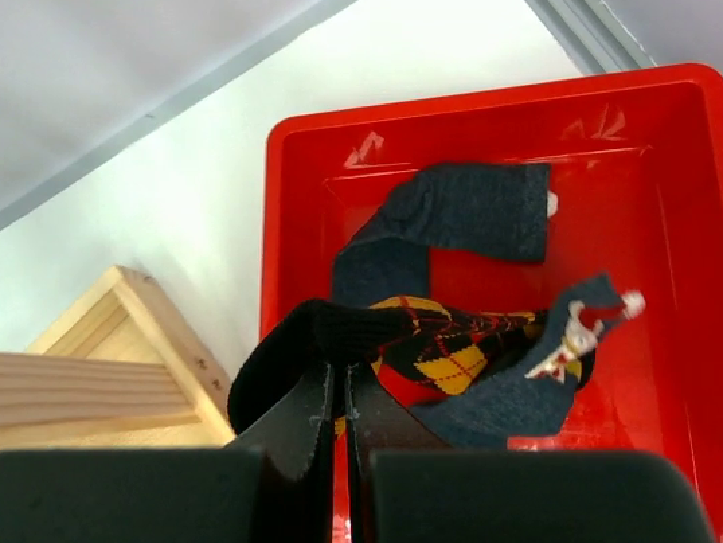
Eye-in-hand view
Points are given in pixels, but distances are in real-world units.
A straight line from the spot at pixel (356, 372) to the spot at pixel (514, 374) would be 18.4cm long.
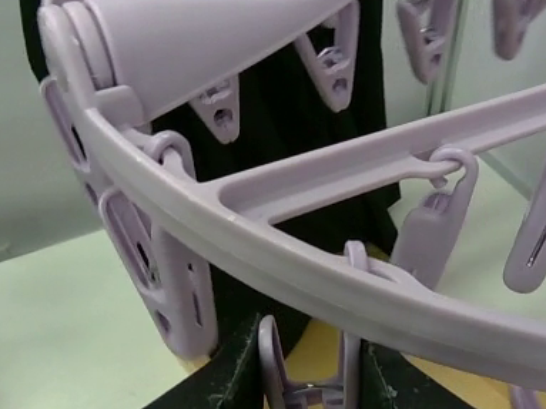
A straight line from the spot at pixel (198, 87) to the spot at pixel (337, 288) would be 7.7cm long.
